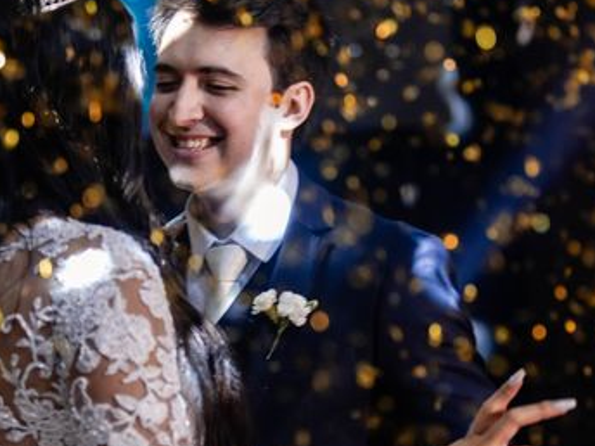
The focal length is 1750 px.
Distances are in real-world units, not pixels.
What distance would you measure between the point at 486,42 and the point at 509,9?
9 cm

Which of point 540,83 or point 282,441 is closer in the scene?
point 282,441

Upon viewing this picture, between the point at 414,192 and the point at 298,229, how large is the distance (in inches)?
80.6

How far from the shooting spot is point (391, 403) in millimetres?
2094

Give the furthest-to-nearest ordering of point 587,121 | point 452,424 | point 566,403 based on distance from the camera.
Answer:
point 587,121
point 452,424
point 566,403

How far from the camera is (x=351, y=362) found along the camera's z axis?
6.81 feet

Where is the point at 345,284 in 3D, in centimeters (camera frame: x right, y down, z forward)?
(6, 7, 211)

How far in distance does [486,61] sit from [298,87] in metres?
2.04

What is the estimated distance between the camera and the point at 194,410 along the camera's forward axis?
168 centimetres

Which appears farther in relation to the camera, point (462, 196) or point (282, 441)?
point (462, 196)

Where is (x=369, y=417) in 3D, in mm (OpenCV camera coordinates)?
(86, 234, 2107)

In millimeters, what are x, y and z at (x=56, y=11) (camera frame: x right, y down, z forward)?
(-225, -198, 1634)

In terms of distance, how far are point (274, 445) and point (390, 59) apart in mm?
2273

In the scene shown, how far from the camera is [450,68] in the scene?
163 inches

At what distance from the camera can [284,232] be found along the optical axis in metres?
2.14

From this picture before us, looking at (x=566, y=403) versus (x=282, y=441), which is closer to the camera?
(x=566, y=403)

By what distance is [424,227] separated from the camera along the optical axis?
13.6ft

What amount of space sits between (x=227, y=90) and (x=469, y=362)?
1.44ft

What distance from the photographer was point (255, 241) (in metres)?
2.14

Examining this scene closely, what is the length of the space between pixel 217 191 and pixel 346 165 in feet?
6.54

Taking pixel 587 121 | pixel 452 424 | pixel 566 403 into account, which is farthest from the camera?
pixel 587 121

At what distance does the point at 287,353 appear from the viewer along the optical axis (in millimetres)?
2062

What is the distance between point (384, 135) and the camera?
417 centimetres
